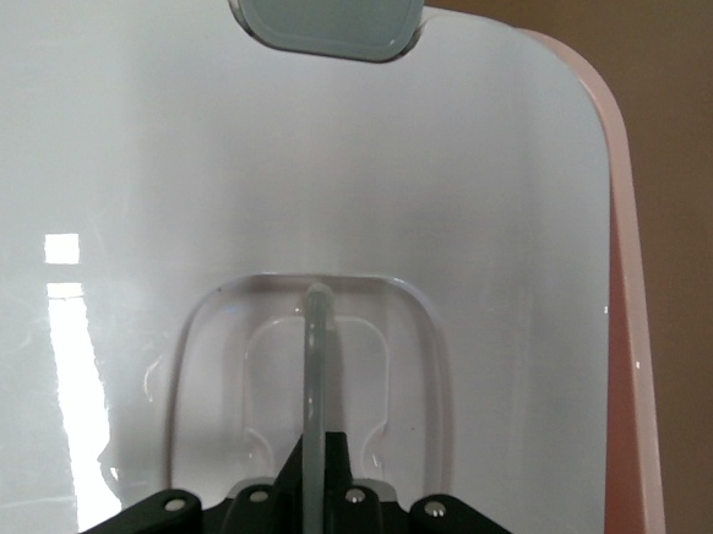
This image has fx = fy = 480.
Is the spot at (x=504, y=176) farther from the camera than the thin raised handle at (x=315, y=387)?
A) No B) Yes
B

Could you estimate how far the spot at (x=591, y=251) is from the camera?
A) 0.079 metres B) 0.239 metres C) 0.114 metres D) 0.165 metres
B

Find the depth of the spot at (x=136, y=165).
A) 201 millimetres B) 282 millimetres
A

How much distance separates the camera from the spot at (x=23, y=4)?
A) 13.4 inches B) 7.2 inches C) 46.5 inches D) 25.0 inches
B

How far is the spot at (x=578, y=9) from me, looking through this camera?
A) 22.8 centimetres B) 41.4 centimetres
B

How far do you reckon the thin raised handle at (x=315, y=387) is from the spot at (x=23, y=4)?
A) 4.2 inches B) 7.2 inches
B

